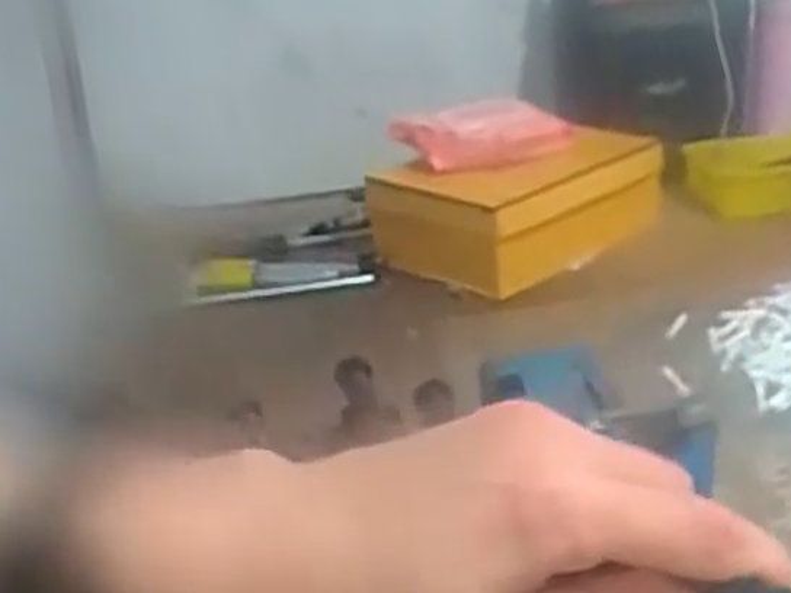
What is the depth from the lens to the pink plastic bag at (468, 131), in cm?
118.0
